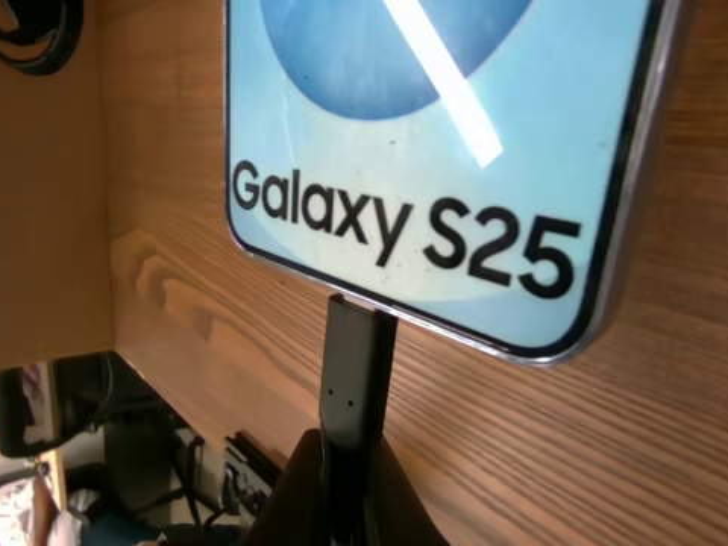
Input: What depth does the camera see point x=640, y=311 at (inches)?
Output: ~9.6 inches
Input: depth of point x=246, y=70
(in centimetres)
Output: ~8.2 centimetres
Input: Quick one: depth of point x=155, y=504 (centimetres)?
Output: ~249.7 centimetres
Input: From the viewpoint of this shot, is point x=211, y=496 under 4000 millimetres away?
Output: Yes
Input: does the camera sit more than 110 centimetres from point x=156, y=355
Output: No
